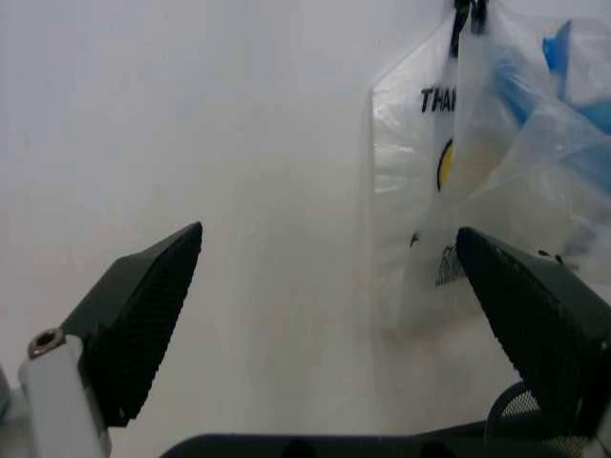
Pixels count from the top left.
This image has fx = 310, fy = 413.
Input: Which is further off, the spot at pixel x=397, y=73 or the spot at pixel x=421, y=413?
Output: the spot at pixel x=421, y=413
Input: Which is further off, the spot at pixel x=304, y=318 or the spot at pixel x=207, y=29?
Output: the spot at pixel x=304, y=318
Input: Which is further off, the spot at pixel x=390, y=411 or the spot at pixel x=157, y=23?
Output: the spot at pixel x=390, y=411
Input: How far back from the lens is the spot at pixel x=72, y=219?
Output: 42.1 cm
